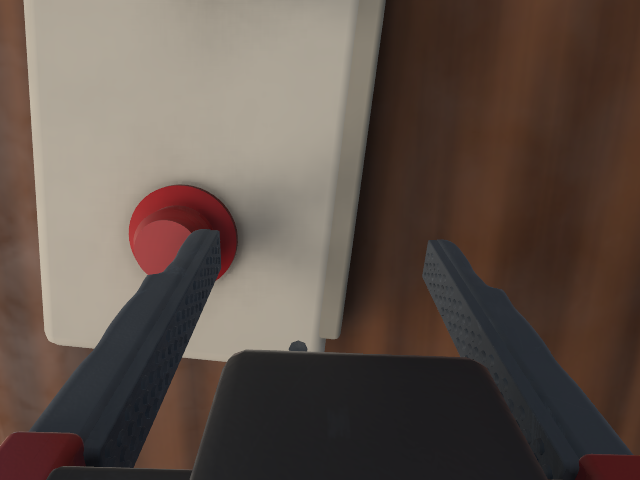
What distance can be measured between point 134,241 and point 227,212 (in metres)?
0.040

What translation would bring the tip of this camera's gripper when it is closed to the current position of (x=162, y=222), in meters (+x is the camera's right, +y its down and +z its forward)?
(-0.063, -0.012, -0.002)

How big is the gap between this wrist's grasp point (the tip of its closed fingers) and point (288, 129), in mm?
56

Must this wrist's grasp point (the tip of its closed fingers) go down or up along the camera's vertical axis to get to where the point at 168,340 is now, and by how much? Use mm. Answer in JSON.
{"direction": "down", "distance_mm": 20}

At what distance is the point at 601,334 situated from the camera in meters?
0.253

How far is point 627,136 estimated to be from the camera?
0.734 feet

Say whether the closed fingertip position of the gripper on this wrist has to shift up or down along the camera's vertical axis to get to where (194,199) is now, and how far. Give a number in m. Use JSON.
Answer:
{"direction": "up", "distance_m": 0.023}

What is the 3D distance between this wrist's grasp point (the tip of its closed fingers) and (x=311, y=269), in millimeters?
29

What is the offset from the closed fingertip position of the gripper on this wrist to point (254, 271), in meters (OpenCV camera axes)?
(-0.032, 0.009, 0.028)

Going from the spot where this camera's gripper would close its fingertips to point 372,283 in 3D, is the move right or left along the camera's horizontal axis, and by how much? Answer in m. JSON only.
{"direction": "right", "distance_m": 0.029}

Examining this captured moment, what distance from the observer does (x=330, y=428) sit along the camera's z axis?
39mm

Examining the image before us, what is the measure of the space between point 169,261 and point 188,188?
3.3 centimetres

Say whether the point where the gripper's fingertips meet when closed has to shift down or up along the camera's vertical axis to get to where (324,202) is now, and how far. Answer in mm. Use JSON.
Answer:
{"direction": "up", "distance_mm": 22}

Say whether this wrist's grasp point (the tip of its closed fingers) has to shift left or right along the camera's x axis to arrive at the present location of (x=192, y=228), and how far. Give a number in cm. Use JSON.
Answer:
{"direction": "left", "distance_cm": 5.3}

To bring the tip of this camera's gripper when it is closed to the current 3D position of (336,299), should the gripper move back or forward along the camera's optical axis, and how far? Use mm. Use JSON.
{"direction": "forward", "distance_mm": 32}

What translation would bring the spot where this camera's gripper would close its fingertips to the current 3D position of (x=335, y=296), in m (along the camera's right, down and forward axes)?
(0.006, 0.021, 0.032)

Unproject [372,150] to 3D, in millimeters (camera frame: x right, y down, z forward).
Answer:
(28, -48, 226)

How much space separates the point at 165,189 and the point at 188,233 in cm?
2.8

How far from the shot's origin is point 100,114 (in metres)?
0.179

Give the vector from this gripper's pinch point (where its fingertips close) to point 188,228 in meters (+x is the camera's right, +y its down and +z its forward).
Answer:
(-0.054, -0.010, 0.000)
